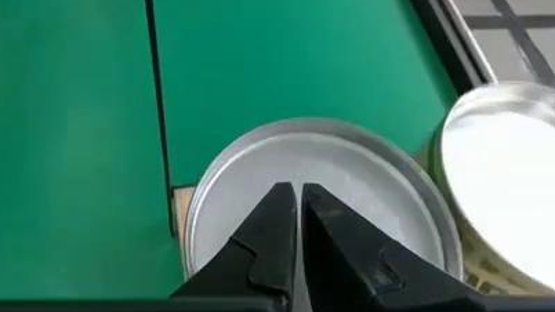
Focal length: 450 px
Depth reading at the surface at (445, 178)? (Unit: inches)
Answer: 4.7
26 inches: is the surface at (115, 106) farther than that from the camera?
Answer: no
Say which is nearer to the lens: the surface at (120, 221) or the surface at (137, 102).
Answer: surface at (120, 221)
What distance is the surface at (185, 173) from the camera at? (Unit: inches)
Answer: 10.3
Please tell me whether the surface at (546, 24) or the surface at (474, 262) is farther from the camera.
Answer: surface at (546, 24)
